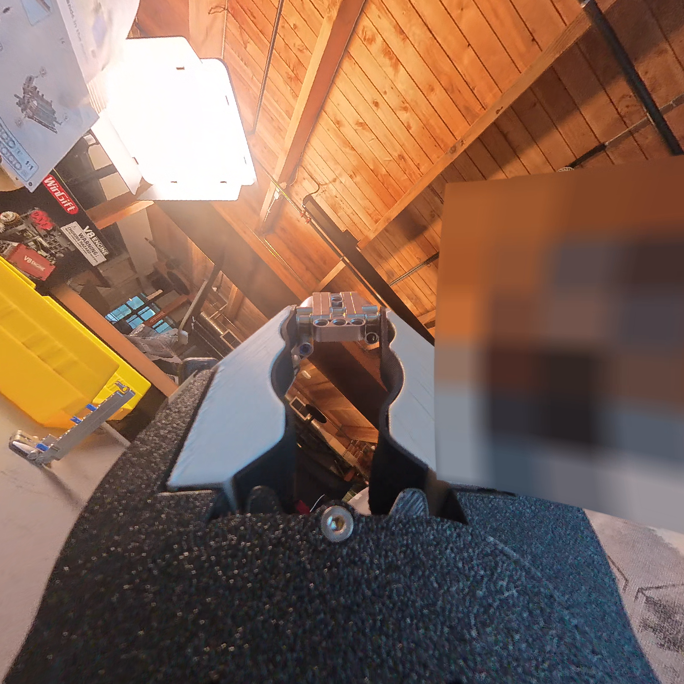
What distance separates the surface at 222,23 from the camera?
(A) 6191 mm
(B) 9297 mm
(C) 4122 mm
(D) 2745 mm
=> (D)
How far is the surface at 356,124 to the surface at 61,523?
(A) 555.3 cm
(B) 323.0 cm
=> (B)
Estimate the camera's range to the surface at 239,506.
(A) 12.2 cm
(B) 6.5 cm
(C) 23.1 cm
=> (B)
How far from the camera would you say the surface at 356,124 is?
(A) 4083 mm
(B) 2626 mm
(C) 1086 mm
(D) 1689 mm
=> (B)
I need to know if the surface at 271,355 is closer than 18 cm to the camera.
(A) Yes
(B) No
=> (A)
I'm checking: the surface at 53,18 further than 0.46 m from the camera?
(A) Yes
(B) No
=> (B)
